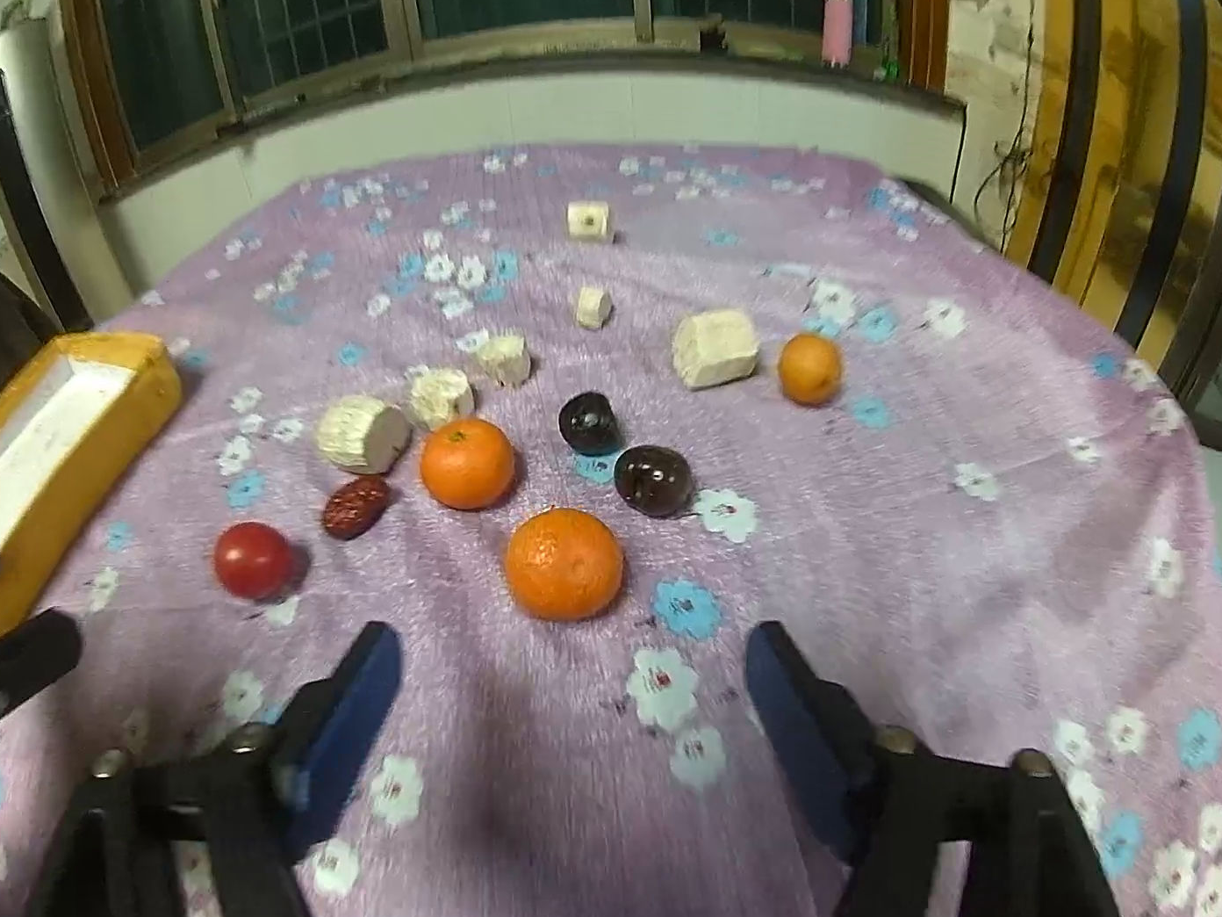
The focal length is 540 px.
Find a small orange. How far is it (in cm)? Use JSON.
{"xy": [564, 566], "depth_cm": 14.7}
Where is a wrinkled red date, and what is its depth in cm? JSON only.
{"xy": [359, 502], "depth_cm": 18.7}
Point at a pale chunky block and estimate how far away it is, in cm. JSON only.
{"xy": [715, 344], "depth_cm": 21.5}
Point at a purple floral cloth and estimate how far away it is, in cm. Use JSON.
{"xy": [569, 852], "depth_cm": 11.5}
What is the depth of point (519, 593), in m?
0.15
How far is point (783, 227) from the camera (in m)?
0.33
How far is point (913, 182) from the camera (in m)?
0.45
